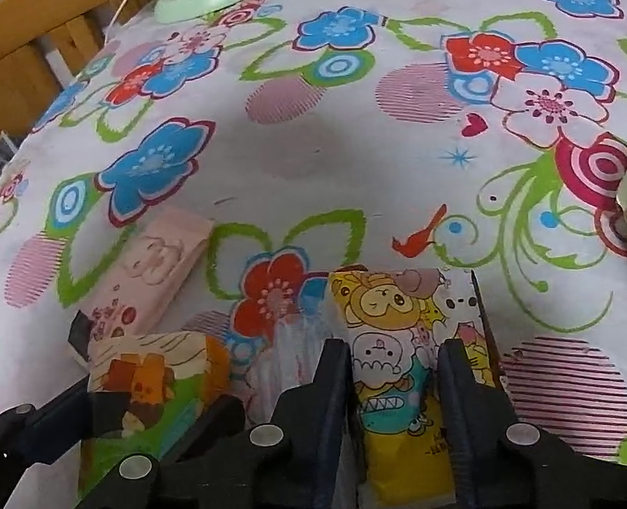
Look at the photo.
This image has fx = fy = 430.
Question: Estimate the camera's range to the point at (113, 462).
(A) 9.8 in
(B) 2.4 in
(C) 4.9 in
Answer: C

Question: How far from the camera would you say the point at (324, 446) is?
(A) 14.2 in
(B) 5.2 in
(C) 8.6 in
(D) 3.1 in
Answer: D

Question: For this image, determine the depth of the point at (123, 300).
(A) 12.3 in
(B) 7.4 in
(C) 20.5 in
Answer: B

